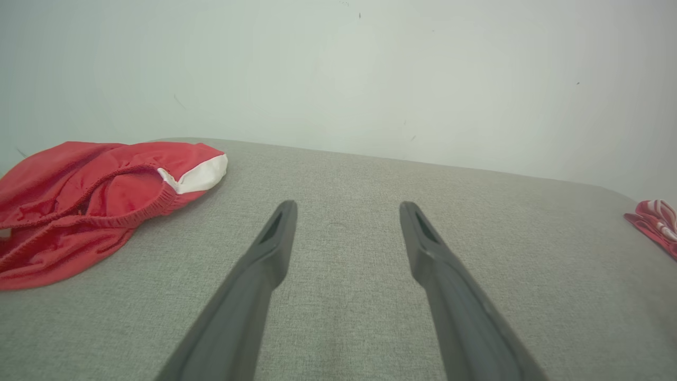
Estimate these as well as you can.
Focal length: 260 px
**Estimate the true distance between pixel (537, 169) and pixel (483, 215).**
54.7 centimeters

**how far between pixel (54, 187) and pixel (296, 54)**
48.3 centimeters

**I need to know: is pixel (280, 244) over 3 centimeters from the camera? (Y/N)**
Y

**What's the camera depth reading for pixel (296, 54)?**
56.0 centimeters

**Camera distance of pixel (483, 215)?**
34.4 centimeters

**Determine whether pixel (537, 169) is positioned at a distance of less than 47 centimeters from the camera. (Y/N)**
N

